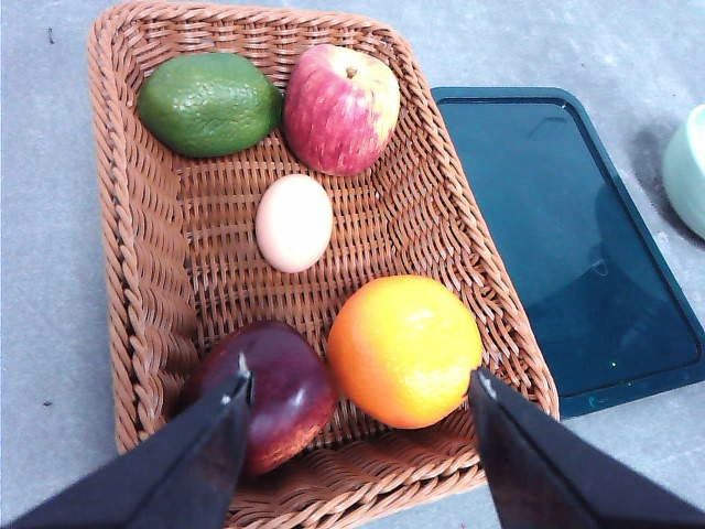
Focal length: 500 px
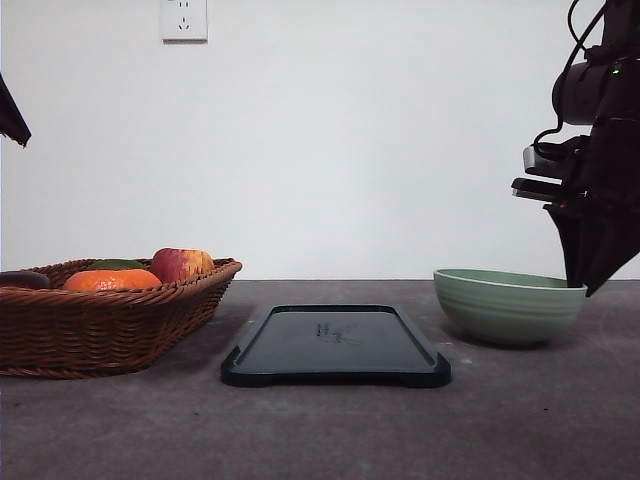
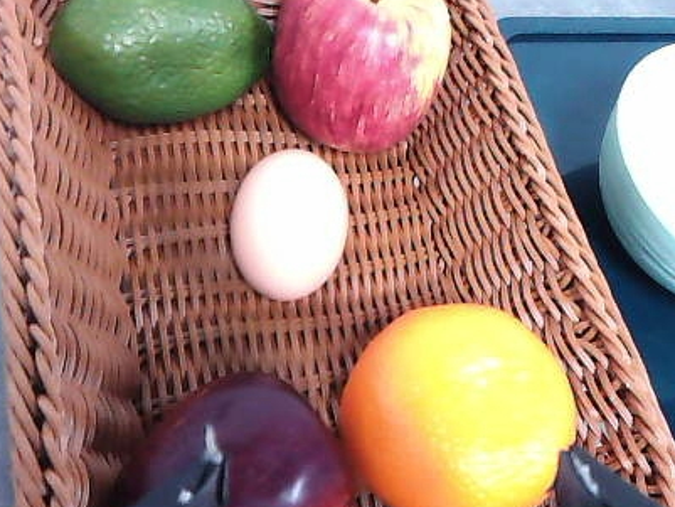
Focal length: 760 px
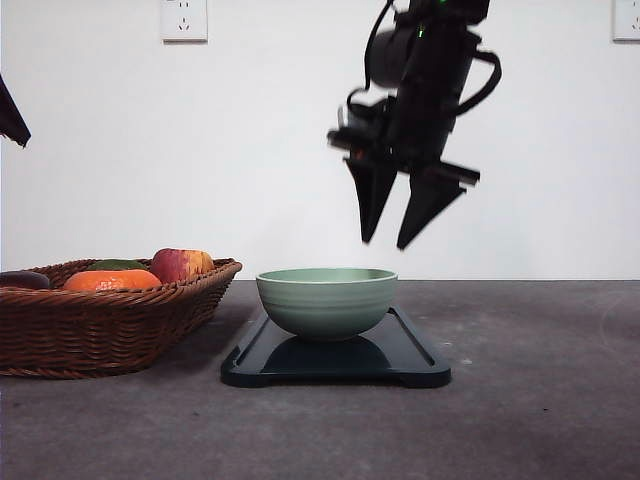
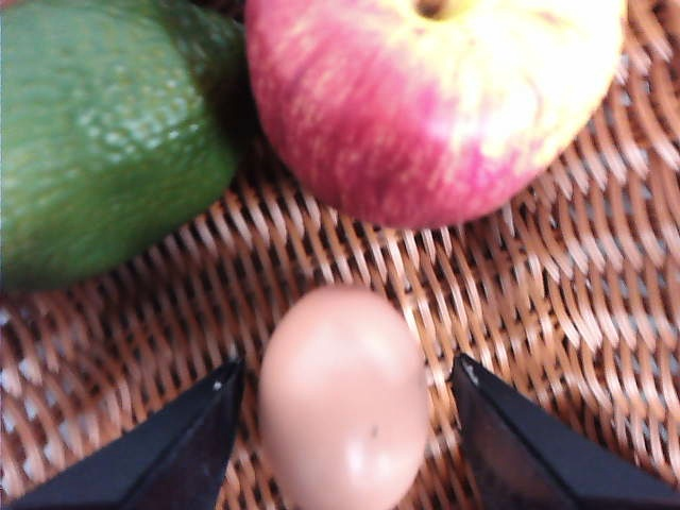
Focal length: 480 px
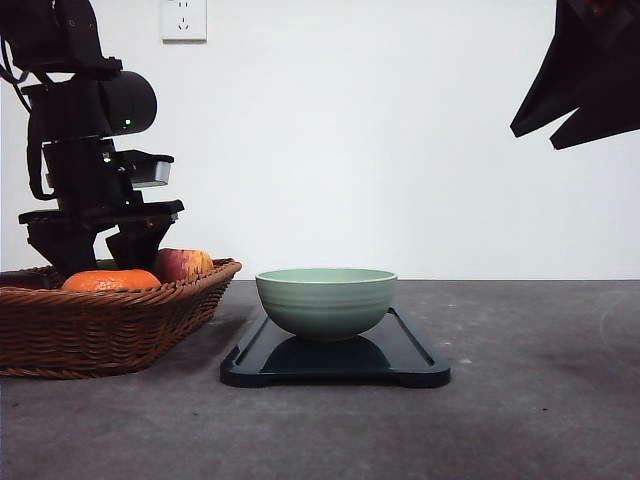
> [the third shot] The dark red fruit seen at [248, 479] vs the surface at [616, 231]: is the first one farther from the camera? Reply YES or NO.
NO.
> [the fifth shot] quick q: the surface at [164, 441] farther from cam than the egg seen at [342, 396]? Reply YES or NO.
NO.
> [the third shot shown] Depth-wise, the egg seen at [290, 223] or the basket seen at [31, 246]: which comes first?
The basket.
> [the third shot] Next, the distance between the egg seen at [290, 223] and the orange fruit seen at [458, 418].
Roughly 9.4cm.
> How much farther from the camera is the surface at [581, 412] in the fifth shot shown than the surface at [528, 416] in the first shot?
5.0cm.
